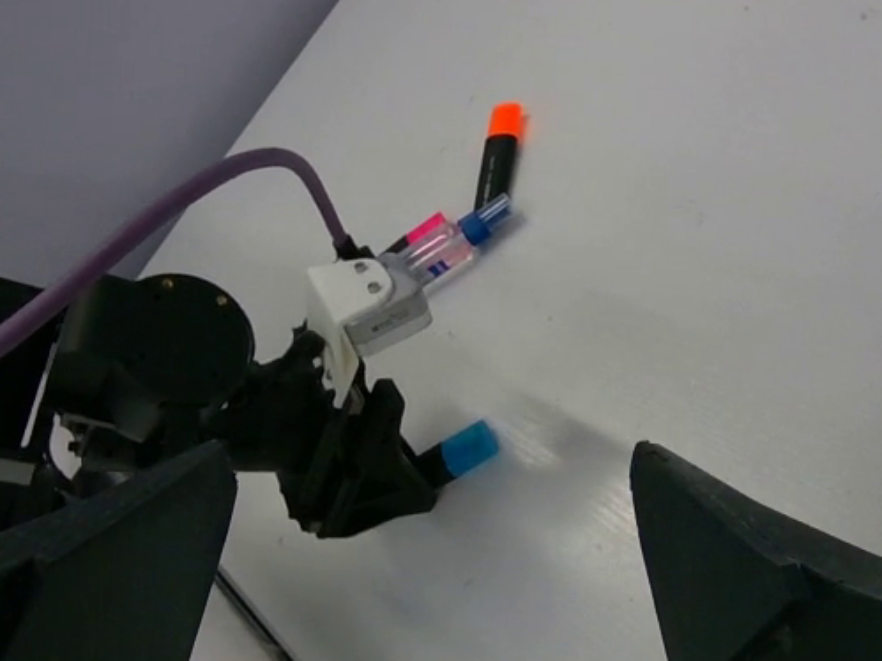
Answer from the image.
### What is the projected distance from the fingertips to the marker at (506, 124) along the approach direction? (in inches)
around 16.4 in

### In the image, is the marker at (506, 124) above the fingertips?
yes

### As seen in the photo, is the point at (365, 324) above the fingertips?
yes

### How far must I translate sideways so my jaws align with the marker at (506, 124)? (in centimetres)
4.1 cm to the right

